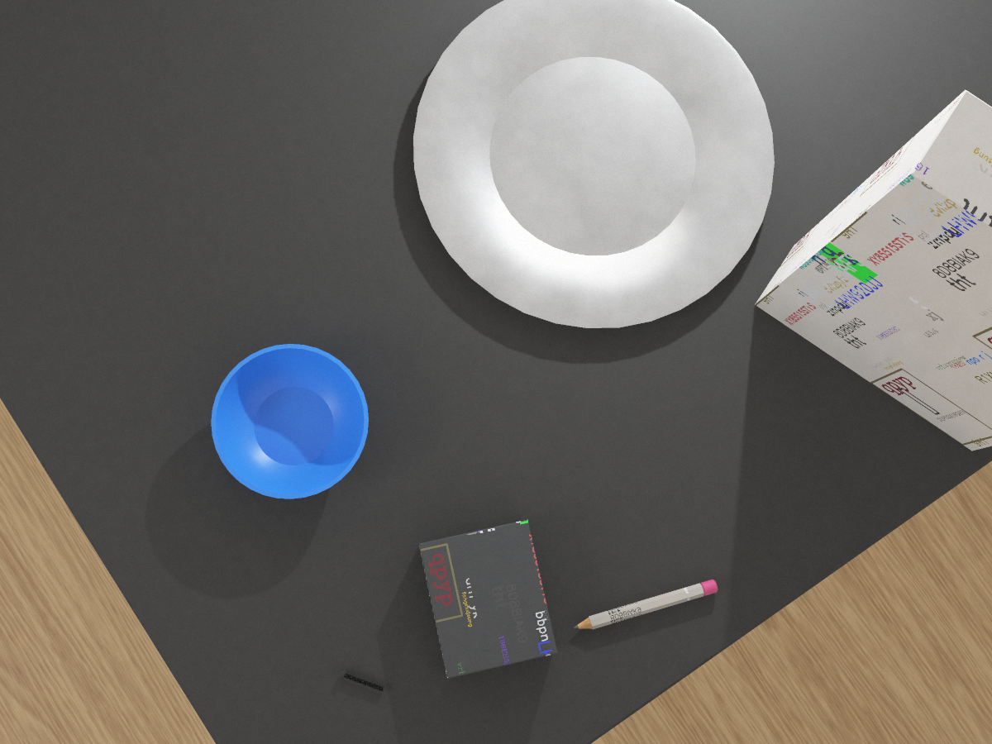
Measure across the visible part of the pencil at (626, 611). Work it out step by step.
True size: about 10.3 cm
Endpoints: (574, 627), (716, 585)
Size in the image = sqrt((716 - 574)^2 + (627 - 585)^2) = 148 px
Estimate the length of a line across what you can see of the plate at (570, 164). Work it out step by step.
True size: about 26.1 cm
Endpoints: (414, 164), (774, 164)
Size in the image = 774 - 414 = 360 px
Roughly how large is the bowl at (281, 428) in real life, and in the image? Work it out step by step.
True size: about 10.5 cm
Endpoints: (234, 476), (345, 366)
Size in the image = sqrt((345 - 234)^2 + (476 - 366)^2) = 156 px
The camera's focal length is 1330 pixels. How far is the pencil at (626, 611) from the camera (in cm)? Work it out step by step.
Depth = focal length * true size / size in the image = 1330 * 10.3 / 148 = 92.6 cm
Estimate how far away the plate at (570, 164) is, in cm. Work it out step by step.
Depth = focal length * true size / size in the image = 1330 * 26.1 / 360 = 96.4 cm
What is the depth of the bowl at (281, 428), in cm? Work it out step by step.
Depth = focal length * true size / size in the image = 1330 * 10.5 / 156 = 89.5 cm
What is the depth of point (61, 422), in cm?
92.7
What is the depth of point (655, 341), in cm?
96.2
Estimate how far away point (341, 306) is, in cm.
95.2
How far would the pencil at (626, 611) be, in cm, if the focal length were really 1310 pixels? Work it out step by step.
Depth = focal length * true size / size in the image = 1310 * 10.3 / 148 = 91.2 cm
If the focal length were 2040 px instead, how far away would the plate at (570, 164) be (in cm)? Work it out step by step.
Depth = focal length * true size / size in the image = 2040 * 26.1 / 360 = 147.9 cm
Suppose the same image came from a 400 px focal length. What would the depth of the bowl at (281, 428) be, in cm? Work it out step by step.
Depth = focal length * true size / size in the image = 400 * 10.5 / 156 = 26.9 cm
